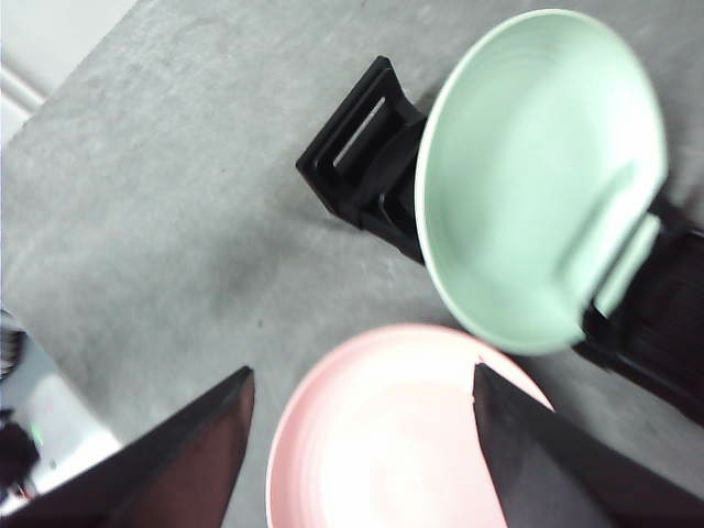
Can the camera see the rack right now? Yes or no?
Yes.
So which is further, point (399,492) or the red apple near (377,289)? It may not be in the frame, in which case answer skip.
skip
Estimate the camera's range to point (153,188). (in cm)
54
